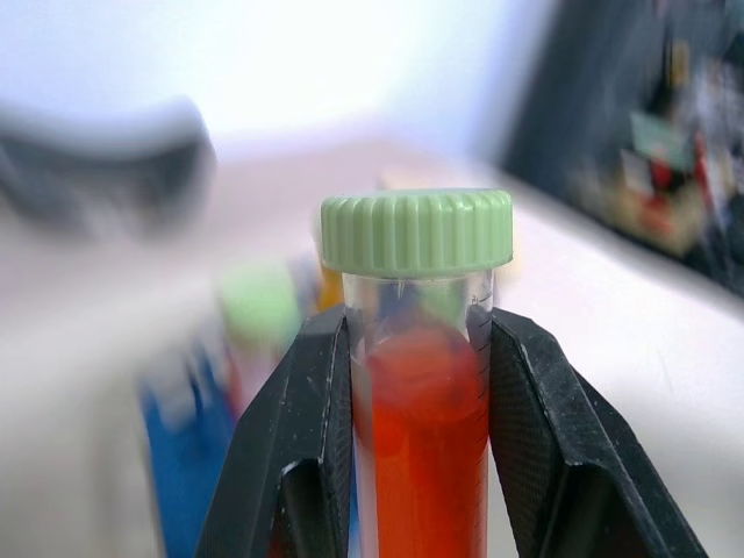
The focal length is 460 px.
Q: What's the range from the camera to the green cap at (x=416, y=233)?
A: 71mm
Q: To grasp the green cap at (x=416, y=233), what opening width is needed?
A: 13mm
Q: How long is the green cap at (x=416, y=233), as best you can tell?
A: 33mm
